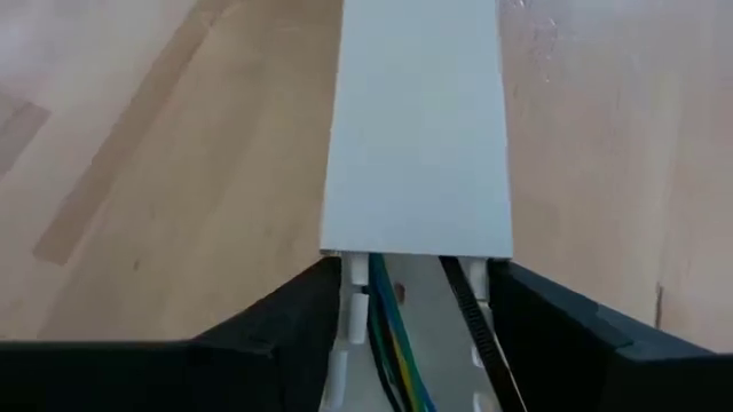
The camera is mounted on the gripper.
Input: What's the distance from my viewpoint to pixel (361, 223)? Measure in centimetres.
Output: 9.9 cm
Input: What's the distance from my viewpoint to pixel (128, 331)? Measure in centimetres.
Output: 13.0 cm
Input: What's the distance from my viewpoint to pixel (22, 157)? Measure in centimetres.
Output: 15.0 cm
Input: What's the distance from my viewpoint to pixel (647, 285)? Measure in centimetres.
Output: 13.9 cm
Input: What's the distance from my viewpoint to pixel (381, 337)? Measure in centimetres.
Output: 11.8 cm
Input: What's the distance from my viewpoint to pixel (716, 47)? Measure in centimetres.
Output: 17.5 cm
